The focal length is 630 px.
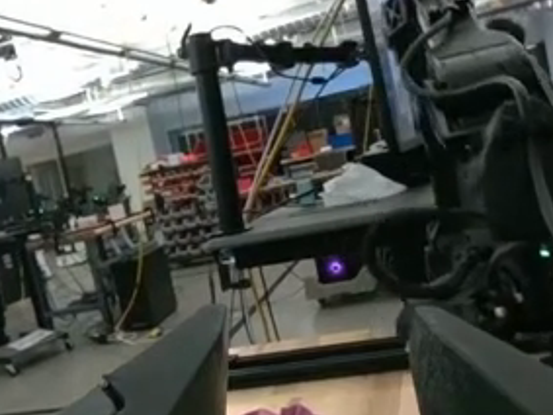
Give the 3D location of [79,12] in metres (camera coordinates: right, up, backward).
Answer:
(-1.499, 1.470, -4.781)

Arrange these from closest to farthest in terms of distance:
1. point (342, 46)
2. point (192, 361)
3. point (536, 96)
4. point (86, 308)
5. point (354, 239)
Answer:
1. point (192, 361)
2. point (536, 96)
3. point (354, 239)
4. point (342, 46)
5. point (86, 308)

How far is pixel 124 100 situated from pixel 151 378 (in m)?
5.112

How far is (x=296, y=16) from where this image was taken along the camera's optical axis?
15.198 ft

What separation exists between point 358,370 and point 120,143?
447.9 centimetres

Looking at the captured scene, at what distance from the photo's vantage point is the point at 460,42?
416 mm

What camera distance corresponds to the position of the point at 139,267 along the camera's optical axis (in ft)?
13.577

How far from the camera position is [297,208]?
1.380 meters

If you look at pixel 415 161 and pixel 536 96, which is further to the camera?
pixel 415 161

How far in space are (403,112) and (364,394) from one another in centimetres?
65.5

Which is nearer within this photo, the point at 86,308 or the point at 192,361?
the point at 192,361

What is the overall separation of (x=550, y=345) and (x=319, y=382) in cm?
41.1

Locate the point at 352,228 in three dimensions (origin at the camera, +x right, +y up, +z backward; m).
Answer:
(0.131, -0.036, -1.105)

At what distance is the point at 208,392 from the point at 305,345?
80.2 cm

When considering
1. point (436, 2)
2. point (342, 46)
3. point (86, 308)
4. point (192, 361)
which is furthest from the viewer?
point (86, 308)

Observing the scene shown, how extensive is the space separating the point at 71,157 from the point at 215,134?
4111 mm

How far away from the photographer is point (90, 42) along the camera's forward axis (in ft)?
15.854

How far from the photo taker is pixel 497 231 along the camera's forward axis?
15.03 inches

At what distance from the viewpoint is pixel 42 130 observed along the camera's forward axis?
4.913m

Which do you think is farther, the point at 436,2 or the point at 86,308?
the point at 86,308

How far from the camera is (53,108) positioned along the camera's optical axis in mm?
5005

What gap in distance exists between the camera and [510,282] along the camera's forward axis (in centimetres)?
39.3

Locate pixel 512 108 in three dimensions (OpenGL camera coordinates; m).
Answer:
(0.133, 0.055, -0.360)
